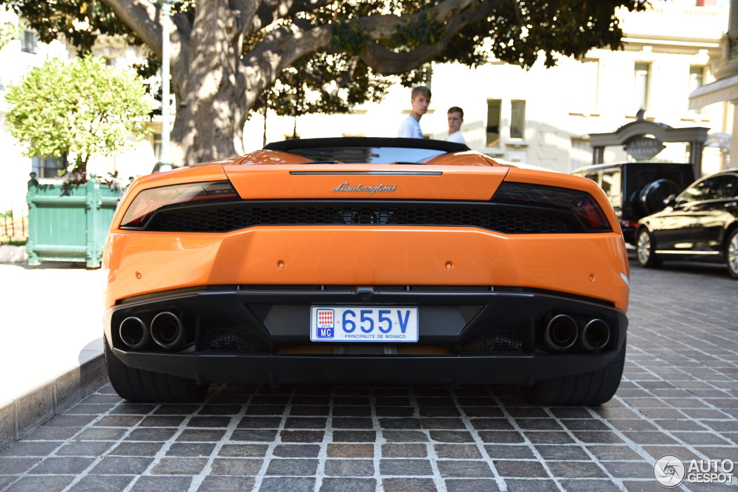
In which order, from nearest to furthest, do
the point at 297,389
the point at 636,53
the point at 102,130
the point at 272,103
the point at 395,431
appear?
the point at 395,431
the point at 297,389
the point at 102,130
the point at 272,103
the point at 636,53

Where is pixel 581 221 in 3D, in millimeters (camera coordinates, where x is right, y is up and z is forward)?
(898, 102, 3090)

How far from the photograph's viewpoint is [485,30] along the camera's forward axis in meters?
14.1

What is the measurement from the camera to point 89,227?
10.8 meters

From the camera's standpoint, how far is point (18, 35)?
23875 millimetres

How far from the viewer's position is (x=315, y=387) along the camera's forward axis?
4.04m

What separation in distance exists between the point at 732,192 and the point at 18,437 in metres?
10.8

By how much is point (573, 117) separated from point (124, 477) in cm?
3441

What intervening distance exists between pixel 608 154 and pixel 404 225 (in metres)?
34.3

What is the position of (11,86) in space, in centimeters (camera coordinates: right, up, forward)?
(-596, 266, 1219)

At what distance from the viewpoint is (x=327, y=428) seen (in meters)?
3.26

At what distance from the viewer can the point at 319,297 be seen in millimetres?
2857

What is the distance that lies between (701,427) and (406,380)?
143cm

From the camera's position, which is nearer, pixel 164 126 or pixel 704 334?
pixel 704 334

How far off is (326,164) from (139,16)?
8699 mm

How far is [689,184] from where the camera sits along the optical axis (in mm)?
15406

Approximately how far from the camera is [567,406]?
3.73 m

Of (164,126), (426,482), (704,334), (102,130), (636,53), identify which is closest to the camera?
(426,482)

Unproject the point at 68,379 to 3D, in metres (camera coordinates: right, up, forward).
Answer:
(-1.50, -0.67, 3.65)

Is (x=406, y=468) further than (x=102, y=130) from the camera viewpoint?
No

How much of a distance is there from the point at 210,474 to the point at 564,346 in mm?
1489

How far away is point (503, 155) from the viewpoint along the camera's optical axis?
34469mm

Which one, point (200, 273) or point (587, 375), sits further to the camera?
point (587, 375)
